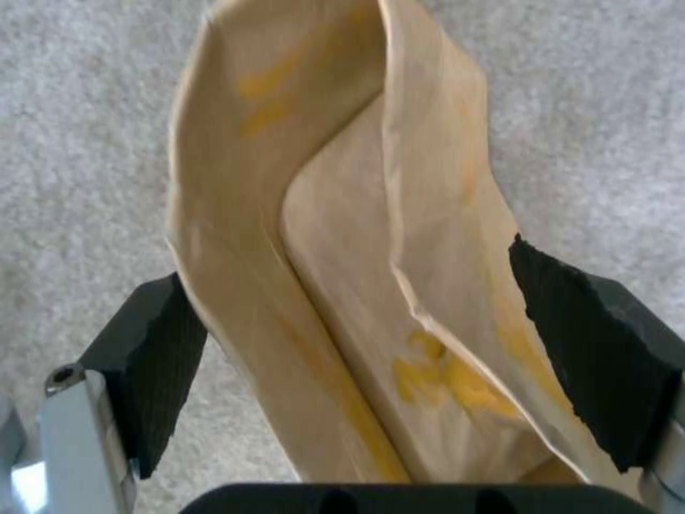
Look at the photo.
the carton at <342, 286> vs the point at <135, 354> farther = the carton at <342, 286>
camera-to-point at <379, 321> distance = 14.6 centimetres
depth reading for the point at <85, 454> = 5.9 centimetres
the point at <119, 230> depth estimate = 15.4 centimetres
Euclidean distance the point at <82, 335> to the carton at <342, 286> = 12.3 centimetres
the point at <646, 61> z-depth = 13.3 centimetres
